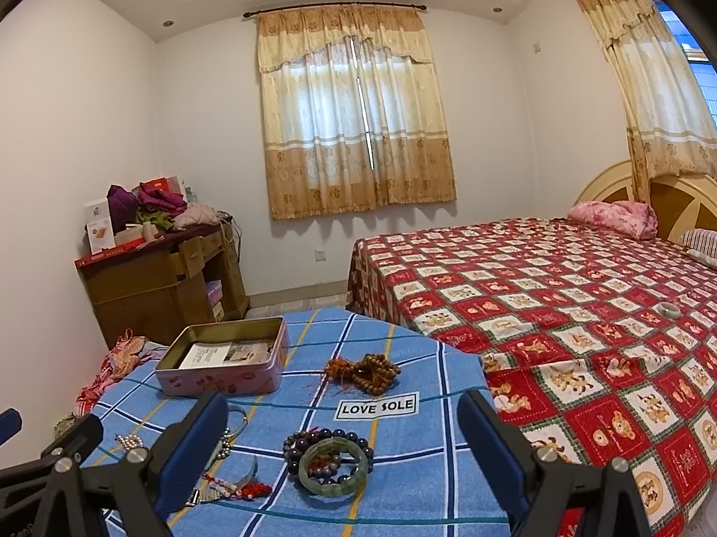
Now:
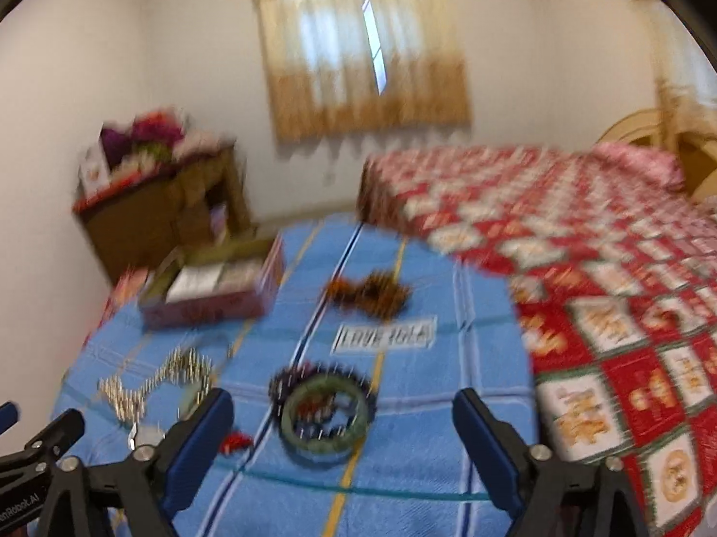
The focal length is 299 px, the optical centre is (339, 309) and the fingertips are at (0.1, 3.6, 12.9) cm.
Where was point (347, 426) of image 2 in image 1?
[351, 475]
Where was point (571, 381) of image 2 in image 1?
[536, 431]
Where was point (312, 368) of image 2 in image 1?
[319, 432]
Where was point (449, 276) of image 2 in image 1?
[432, 354]
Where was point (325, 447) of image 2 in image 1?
[336, 489]
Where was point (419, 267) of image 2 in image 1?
[406, 347]
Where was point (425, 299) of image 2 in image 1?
[411, 375]
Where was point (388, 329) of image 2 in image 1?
[381, 401]
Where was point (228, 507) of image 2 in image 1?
out of view
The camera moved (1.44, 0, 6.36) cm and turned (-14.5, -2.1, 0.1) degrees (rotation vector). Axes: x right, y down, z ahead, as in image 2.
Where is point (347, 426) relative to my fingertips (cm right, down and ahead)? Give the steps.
Same point in image 1: (351, 475)
Lens distortion: too large to triangulate
Estimated depth ~ 20.8 cm
Right of the camera ~ 0.5 cm
Down from the camera ~ 8.6 cm
From the fingertips = (right, down, depth) - fingertips = (0.5, 8.6, 20.8) - (0.1, 3.6, 12.9) = (0.4, 5.0, 7.9) cm
If I closed now, would that point be between the fingertips? no
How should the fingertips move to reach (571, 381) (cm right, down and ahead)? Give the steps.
Same point in image 1: (536, 431)
Lens distortion: too large to triangulate
Estimated depth ~ 20.0 cm
Right of the camera ~ 20.6 cm
Down from the camera ~ 6.4 cm
From the fingertips = (right, down, depth) - fingertips = (20.6, 6.4, 20.0) - (0.1, 3.6, 12.9) = (20.5, 2.8, 7.1) cm
If I closed now, would that point be between the fingertips? no
